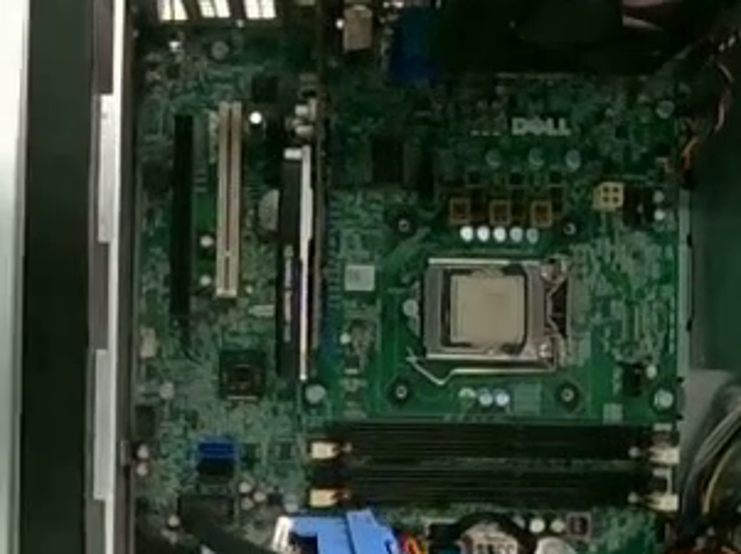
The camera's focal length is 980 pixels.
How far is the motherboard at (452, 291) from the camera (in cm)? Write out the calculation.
True span ≈ 24.6 cm
Endpoints: (137, 278), (683, 302)
Span in the image = √((683 − 137)² + (302 − 278)²) = 547 px
Distance from the camera = focal length × true span / span in the image = 980 × 24.6 / 547 = 44.1 cm
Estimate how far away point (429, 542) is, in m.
0.423
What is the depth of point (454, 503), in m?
0.431
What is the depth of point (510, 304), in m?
0.432
